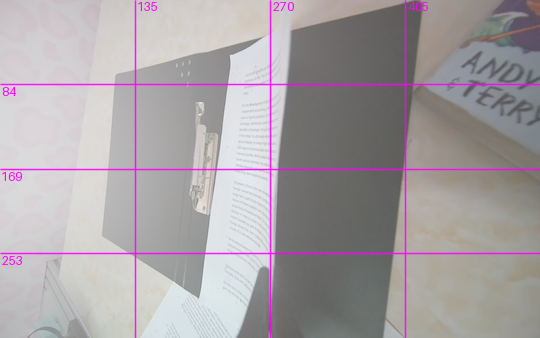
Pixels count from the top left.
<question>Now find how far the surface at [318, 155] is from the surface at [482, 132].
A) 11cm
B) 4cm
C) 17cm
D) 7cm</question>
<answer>A</answer>
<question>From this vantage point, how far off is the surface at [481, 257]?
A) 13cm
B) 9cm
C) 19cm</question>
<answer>A</answer>
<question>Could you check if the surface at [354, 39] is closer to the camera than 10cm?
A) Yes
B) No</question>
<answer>B</answer>
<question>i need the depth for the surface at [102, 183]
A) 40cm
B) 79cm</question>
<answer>A</answer>
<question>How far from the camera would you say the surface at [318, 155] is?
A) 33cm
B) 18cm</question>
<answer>B</answer>
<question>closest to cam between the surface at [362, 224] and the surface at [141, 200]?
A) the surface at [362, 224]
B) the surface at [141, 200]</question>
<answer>A</answer>
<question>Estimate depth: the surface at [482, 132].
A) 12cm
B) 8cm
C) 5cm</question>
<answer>A</answer>
